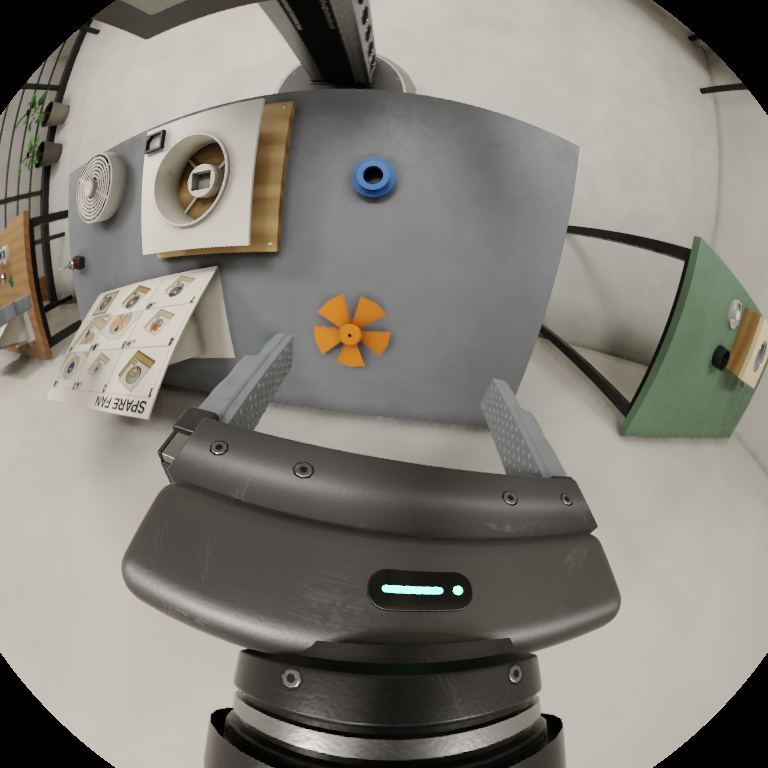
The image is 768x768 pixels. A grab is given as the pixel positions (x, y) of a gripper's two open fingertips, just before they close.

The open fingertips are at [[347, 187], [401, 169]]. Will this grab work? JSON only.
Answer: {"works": true}

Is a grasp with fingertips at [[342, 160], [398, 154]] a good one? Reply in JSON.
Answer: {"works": false, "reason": "slips"}

